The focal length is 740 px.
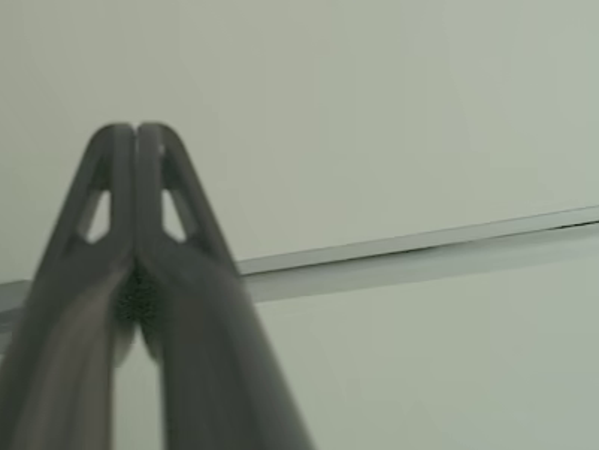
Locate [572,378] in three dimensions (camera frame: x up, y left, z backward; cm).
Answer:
(-20.6, -37.2, -115.7)

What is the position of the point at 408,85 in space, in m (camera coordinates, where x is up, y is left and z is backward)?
(0.148, -0.115, -0.800)

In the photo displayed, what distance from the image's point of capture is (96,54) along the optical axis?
71.6 centimetres

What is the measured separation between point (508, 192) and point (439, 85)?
0.599ft

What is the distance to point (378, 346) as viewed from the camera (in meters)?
1.08

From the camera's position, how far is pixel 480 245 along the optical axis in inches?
38.42

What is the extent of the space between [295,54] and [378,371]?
532 mm

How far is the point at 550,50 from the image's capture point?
79.2 centimetres

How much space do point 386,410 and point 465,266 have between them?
11.90 inches

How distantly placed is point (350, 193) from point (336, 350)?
0.28 meters

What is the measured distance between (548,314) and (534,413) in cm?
21.6

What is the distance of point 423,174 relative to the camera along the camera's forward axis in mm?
886

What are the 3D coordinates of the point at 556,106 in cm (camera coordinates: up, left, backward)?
(13.1, -27.4, -84.5)

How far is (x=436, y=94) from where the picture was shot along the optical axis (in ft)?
2.67

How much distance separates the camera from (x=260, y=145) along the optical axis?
82.7 cm

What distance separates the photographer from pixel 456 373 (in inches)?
44.56

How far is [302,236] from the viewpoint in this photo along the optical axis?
93.4 cm
